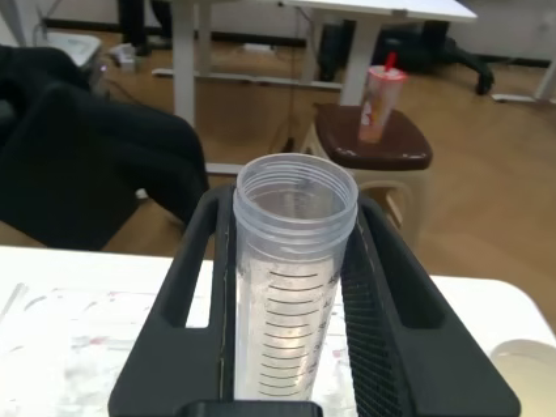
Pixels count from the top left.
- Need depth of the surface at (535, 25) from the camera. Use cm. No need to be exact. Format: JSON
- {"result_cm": 302}
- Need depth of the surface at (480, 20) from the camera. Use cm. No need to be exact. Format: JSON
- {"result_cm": 297}
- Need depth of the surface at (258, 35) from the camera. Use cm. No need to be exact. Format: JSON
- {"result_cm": 304}
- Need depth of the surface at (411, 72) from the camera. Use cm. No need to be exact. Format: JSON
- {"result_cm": 283}
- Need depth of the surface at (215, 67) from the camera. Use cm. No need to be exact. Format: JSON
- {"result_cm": 258}
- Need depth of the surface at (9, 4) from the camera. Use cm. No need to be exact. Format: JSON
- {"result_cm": 160}
